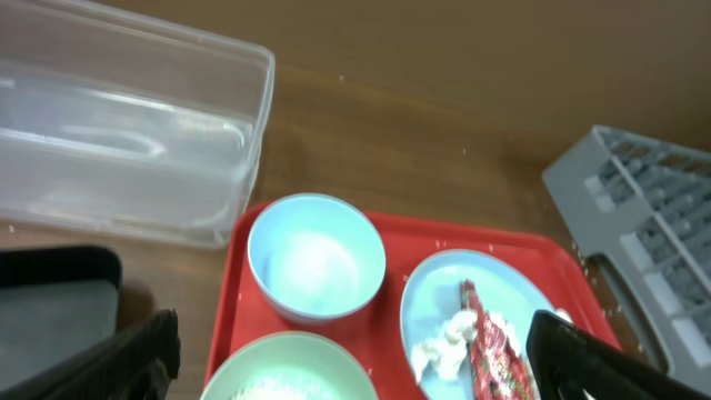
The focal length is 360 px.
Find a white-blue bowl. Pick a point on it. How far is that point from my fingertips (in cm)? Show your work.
Where the fingertips would meet: pixel (352, 329), depth ≈ 9.5 cm
White-blue bowl: pixel (314, 243), depth ≈ 36.0 cm
Forward = object depth − fingertip depth = 36.0 − 9.5 = 26.5 cm
Right of the fingertips ≈ -4.0 cm
Down from the fingertips ≈ 0.9 cm
Total distance = √(forward² + right² + down²) = √(26.5² + (-4.0)² + 0.9²) = 26.8 cm
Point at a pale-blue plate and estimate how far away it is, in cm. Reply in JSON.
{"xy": [509, 295], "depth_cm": 39.3}
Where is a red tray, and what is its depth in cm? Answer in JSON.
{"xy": [416, 238], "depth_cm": 40.8}
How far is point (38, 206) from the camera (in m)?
0.30
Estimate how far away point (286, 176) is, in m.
0.42
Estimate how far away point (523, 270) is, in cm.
42.6
